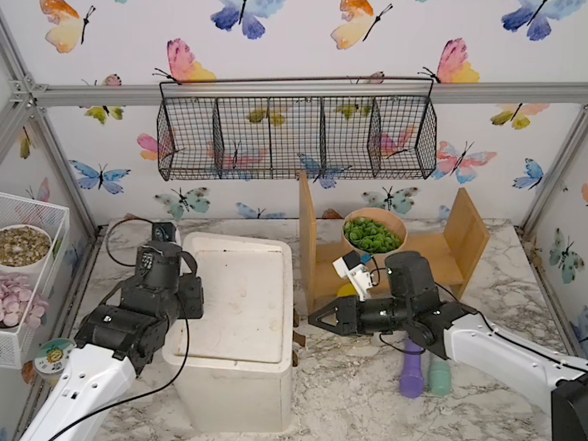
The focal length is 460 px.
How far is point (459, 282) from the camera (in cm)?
103.9
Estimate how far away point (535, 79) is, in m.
0.967
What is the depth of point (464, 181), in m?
1.162
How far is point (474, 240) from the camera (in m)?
0.957
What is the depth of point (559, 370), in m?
0.504
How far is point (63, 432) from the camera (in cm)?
44.1
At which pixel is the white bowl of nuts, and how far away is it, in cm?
(15, 248), 73.6 cm
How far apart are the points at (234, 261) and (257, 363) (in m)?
0.227
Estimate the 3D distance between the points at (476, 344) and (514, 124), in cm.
67.9
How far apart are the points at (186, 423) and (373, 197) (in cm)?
73.9
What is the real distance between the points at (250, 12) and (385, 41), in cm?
26.7
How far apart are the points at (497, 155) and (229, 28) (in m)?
0.679
